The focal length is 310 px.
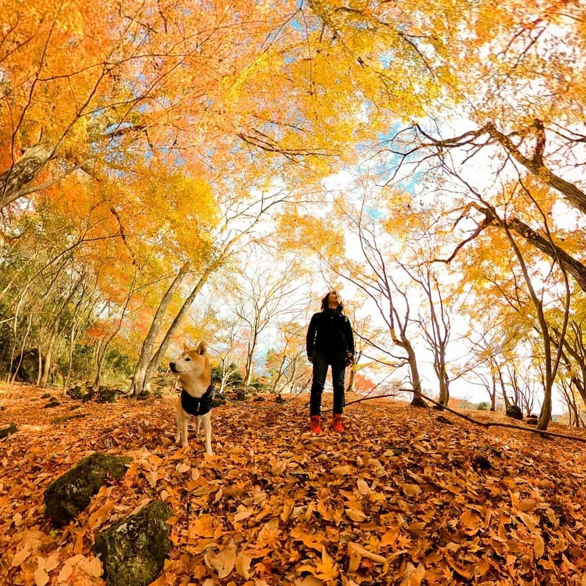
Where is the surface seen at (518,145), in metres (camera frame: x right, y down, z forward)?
(4.12, -2.70, 5.63)

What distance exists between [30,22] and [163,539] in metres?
6.81

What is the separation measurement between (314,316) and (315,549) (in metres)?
2.74

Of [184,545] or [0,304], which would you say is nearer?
[184,545]

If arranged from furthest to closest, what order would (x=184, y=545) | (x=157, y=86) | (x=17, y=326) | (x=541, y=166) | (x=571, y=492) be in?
(x=17, y=326)
(x=157, y=86)
(x=541, y=166)
(x=571, y=492)
(x=184, y=545)

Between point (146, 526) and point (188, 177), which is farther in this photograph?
point (188, 177)

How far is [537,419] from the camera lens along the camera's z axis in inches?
416

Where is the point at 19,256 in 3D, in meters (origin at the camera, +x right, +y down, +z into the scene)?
(-11.48, -1.54, 12.96)

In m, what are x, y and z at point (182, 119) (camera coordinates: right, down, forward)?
(-2.88, -4.52, 8.04)

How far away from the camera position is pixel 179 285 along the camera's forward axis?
10.2m

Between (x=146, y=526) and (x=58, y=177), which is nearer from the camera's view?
(x=146, y=526)

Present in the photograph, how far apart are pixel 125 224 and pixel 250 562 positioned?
371 inches

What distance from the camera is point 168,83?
6.44 metres

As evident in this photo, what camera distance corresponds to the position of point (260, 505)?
8.75 feet

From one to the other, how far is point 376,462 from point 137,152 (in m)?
9.70

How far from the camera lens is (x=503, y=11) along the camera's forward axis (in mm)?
3365

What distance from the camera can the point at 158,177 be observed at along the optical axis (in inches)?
335

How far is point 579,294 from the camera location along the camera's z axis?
886cm

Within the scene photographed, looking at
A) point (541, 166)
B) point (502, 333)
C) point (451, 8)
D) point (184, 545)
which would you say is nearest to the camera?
point (184, 545)

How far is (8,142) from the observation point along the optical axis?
23.3 ft

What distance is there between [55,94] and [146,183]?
296 cm

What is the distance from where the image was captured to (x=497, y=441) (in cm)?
421

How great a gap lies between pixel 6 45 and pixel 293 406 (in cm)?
838
